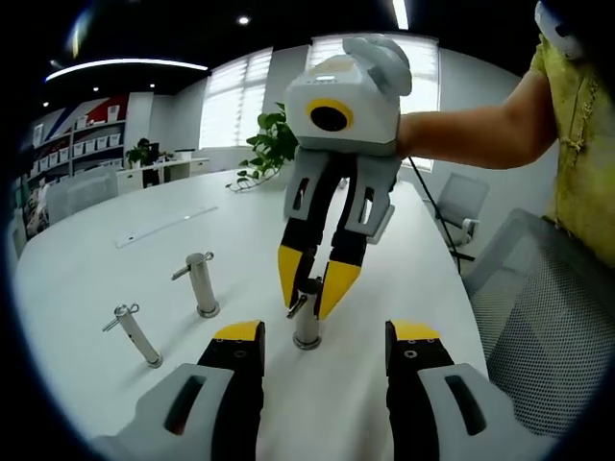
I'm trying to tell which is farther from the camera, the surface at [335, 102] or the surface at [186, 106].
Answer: The surface at [186, 106]
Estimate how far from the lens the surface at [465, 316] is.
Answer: 0.20 metres
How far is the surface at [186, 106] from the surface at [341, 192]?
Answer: 4.76 metres
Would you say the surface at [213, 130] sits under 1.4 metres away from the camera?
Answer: No
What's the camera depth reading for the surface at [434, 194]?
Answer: 2.01 metres
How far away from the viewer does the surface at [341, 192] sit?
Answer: 0.81 metres
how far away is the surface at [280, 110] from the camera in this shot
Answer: 2.42 metres
